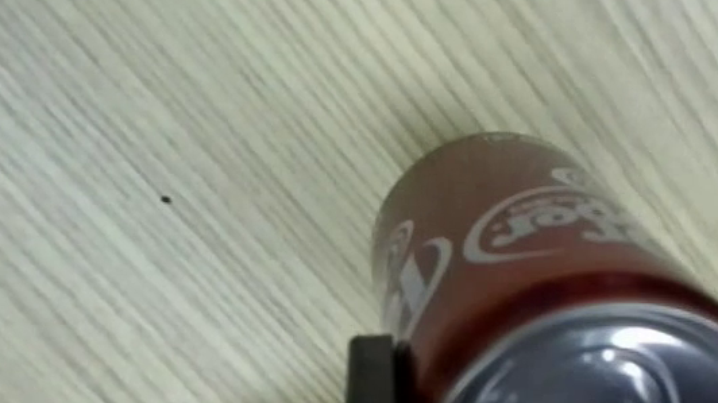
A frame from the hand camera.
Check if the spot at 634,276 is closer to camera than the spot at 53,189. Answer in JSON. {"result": true}
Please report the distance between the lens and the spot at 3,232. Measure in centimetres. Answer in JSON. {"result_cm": 26.8}
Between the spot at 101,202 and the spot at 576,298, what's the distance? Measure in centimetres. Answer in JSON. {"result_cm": 16.3}
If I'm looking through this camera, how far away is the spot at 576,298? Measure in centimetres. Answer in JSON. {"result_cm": 13.8}
